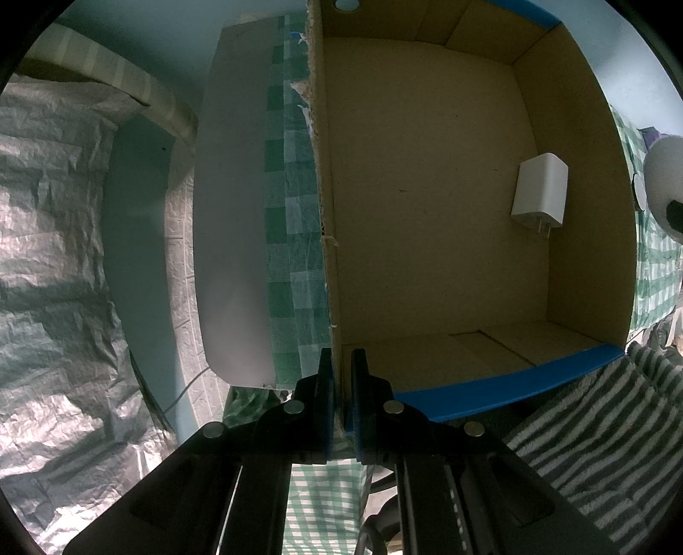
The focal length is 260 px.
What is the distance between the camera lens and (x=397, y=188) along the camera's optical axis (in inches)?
7.22

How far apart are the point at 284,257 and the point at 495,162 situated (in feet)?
0.655

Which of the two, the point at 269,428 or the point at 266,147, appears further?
the point at 266,147

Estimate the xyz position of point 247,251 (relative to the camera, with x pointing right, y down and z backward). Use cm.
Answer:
(-7.5, -2.9, -20.2)

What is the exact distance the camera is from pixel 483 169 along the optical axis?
0.181 meters

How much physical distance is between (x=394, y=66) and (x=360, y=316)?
0.722ft

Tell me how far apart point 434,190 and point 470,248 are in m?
0.054

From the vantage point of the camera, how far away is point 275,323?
21.1 centimetres

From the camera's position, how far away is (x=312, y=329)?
0.211m

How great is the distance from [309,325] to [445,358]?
10.9 centimetres

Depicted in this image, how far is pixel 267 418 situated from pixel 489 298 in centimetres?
19.6

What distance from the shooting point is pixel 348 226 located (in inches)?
7.37

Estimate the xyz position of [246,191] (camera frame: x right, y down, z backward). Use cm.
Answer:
(-7.6, -7.8, -19.6)

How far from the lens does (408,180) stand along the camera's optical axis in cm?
18.3

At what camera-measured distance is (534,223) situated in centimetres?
18.0

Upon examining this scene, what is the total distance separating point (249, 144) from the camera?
190 millimetres

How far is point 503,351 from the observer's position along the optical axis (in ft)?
0.533

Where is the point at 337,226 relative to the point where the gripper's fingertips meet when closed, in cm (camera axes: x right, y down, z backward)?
(-0.1, -7.9, -5.7)

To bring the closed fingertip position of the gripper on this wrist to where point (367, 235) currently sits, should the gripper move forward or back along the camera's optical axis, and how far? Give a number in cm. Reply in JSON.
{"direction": "forward", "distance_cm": 5.8}

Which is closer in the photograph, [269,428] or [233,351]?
[269,428]

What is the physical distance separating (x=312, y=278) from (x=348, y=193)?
7.1 centimetres

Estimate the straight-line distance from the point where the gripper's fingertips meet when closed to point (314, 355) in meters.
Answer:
0.088

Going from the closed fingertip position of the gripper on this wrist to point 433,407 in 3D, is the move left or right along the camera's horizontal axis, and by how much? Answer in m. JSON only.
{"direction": "right", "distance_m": 0.047}

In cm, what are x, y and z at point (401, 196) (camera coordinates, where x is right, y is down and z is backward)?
(4.6, -6.7, -18.4)

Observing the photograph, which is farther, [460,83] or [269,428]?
[460,83]
